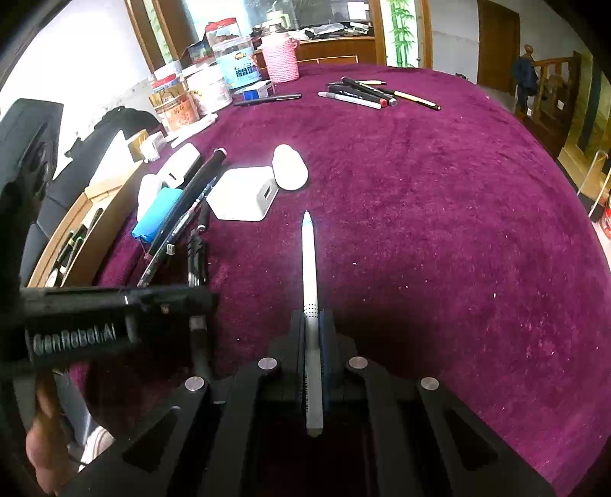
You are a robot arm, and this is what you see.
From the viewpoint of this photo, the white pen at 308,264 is 144 mm away.
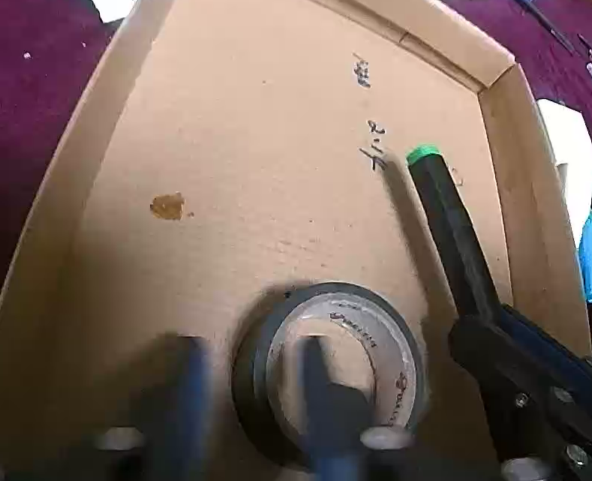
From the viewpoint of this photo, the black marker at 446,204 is 171 mm away.
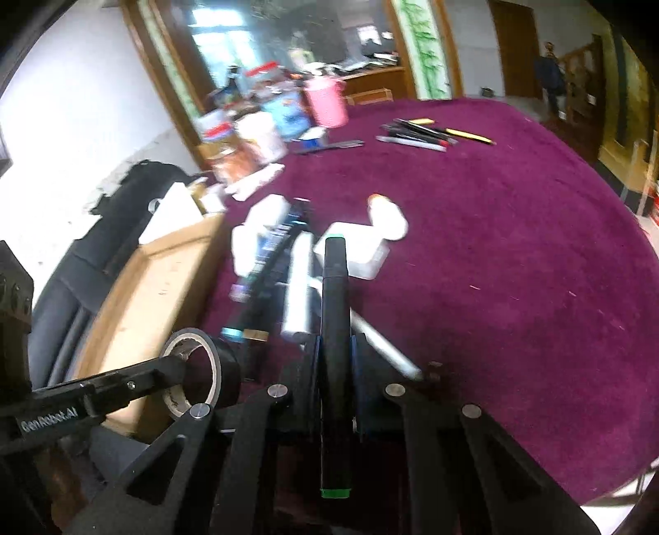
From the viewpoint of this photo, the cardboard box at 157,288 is 311 mm away.
